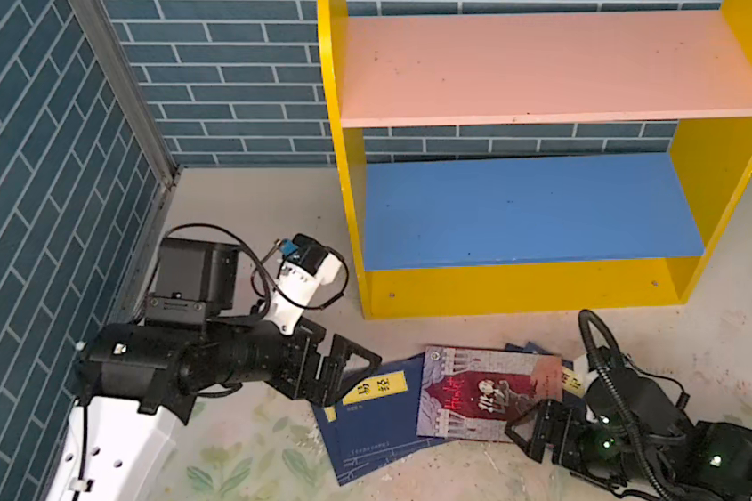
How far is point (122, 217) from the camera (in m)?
1.135
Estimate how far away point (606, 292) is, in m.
1.053
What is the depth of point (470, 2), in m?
1.020
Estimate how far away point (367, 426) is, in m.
0.907
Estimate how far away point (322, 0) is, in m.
0.658
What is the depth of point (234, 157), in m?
1.274
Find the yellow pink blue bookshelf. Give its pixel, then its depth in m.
(443, 234), 0.939 m
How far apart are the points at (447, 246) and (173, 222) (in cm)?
56.4
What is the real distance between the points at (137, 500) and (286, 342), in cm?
19.6
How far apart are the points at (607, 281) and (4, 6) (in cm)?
93.9
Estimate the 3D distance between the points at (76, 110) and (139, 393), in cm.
71.2
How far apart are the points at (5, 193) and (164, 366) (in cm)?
52.7
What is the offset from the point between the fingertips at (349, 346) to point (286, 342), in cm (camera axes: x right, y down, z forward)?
-4.6, -2.1, -9.1
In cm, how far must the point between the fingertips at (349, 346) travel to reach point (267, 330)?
12.0
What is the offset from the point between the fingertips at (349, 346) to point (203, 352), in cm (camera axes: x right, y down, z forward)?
-8.3, -3.1, -19.9
